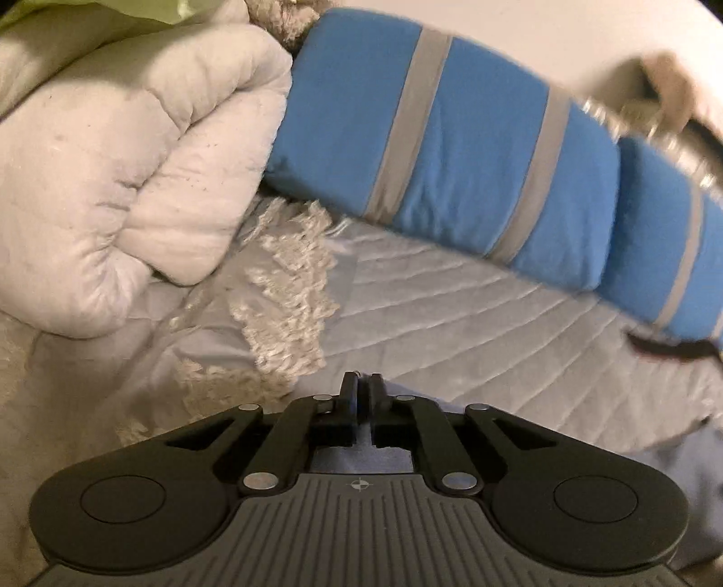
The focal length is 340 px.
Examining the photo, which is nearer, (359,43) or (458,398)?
(458,398)

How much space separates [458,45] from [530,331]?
0.42 meters

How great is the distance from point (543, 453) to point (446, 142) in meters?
0.44

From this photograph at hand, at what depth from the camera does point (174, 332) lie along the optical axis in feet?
0.84

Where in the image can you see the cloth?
[362,458]

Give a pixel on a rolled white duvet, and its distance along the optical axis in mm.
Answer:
(113, 181), 187 mm

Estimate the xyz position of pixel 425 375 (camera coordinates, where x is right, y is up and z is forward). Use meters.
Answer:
(0.066, -0.068, 0.316)

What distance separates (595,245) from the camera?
0.46 m

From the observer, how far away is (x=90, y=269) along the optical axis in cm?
19.4

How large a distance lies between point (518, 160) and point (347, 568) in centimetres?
50.5

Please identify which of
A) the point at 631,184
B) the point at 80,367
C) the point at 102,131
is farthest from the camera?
the point at 631,184

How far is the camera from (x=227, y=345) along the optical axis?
262 millimetres

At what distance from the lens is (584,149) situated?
40.4cm

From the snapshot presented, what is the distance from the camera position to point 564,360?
37.1 cm

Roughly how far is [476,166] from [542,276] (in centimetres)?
21.4

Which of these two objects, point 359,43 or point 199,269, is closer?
point 199,269

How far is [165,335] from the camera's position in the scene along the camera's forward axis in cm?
25.1

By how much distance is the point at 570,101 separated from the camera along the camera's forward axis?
0.39 m

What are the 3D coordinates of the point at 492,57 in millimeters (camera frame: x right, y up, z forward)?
(198, 367, 365)
